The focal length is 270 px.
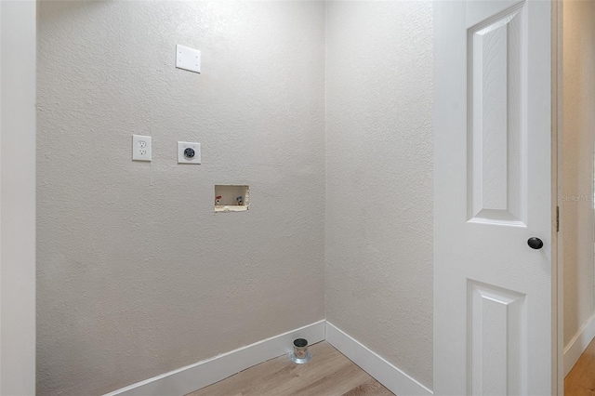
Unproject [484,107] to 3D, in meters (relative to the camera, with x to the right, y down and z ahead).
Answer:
(0.70, -0.34, 1.00)

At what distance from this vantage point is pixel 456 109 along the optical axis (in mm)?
1080

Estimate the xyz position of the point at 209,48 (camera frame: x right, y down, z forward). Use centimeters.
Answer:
(-47, -80, 143)

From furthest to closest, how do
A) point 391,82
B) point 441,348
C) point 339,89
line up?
point 339,89, point 391,82, point 441,348

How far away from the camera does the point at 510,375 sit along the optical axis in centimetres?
96

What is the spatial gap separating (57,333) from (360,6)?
2.22 meters

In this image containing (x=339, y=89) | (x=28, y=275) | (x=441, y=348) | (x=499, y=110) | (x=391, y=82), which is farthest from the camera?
(x=339, y=89)

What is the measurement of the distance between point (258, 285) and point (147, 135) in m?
1.01

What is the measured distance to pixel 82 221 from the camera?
116 cm

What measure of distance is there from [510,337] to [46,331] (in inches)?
71.1

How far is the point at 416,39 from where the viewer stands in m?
1.27

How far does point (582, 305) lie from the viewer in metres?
1.68

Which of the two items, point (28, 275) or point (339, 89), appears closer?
point (28, 275)

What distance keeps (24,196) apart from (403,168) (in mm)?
1379

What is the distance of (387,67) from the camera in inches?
55.2

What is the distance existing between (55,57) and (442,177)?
168 centimetres

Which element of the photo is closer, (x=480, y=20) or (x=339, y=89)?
(x=480, y=20)

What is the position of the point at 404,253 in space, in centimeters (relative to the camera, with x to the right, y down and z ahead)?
(53, 27, 133)

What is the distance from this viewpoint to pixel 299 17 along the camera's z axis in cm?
173

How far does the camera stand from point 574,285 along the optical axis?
1545mm

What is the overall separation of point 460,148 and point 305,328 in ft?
4.64

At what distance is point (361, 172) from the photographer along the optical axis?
157 centimetres

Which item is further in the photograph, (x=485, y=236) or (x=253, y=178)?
(x=253, y=178)
